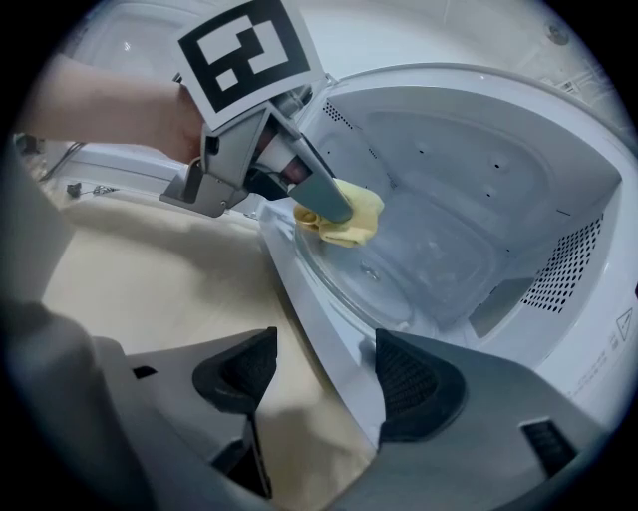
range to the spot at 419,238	0.29 m
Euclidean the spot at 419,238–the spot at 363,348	0.29 m
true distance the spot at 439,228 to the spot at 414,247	0.07 m
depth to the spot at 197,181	0.11 m
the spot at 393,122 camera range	0.16 m
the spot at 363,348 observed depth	0.09 m
